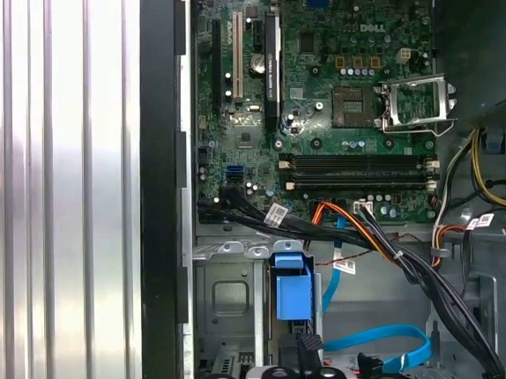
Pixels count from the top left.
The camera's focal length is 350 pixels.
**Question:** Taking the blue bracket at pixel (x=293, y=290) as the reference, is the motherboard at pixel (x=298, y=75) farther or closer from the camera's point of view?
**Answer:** farther

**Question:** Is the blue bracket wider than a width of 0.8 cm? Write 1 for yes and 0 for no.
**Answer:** 1

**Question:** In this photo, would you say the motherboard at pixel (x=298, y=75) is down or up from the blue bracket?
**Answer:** up

